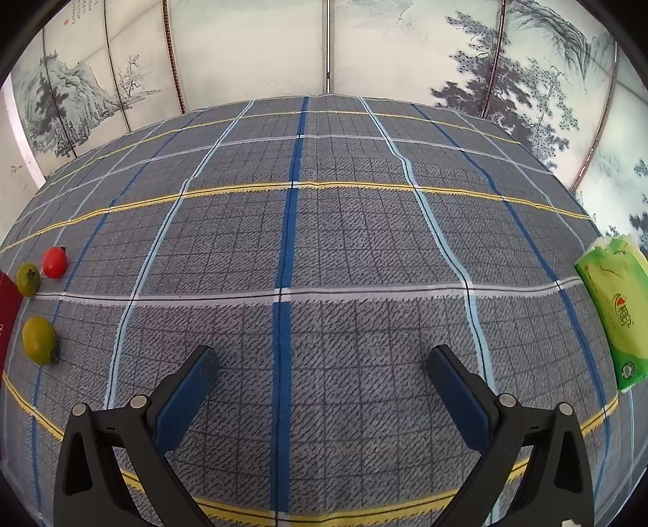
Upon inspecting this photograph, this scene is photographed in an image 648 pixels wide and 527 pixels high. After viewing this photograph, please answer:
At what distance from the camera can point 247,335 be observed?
0.392ft

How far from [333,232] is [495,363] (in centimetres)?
12.9

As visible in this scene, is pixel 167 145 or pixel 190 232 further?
pixel 167 145

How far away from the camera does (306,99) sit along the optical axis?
0.370 m

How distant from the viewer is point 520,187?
219 mm

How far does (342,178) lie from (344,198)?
30mm

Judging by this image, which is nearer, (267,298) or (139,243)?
(267,298)

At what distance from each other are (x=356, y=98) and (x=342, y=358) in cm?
46.4

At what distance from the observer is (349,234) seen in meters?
0.161

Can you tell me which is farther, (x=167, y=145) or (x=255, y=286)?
(x=167, y=145)

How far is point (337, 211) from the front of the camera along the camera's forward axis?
17.4cm

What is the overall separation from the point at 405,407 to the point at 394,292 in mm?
63

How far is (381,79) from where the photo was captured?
55.3 cm

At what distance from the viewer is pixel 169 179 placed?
0.214 meters

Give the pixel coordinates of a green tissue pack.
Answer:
(614, 308)

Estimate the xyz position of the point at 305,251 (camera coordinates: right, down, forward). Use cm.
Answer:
(-1.1, -1.4, 15.1)

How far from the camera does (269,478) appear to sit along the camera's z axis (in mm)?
79

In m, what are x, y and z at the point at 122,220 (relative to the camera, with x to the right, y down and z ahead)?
(-0.194, -0.053, 0.179)
